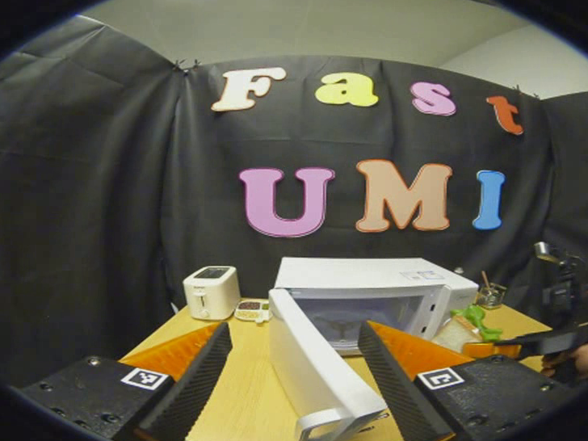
Question: distance the spot at pixel (x=107, y=137) and the microwave located at (x=375, y=290)
Report lengths in mm. Leave out the unit.
Answer: 853

Question: Between the small dish located at (x=252, y=309) and the white toaster located at (x=212, y=291), what's the distance, in mm? Leave out the unit.
Answer: 166

Question: What's the camera's distance to the spot at pixel (x=170, y=153), in mm? Leave out the unit.
Answer: 837

Question: Can you tell how much farther the camera is from the small dish located at (x=252, y=309) than from the microwave located at (x=375, y=290), in mm? Leave out the unit.
Answer: 303

Question: What distance is there between the spot at pixel (x=101, y=168) and the spot at pixel (x=92, y=284), in mm? Leave out the unit.
Answer: 387

Question: At what distance from the camera does the spot at pixel (x=101, y=168) appear, in mm? Leave out the unit.
Answer: 592

Question: Give me the difference in range between the spot at pixel (x=174, y=308) and the spot at pixel (x=107, y=137), the first being farther. Report lengths in mm. Leave out the unit.
Answer: 300

Question: If I'm looking through this camera, how far away is the white toaster located at (x=212, y=291), in mm? Leave out the unit.
Answer: 647

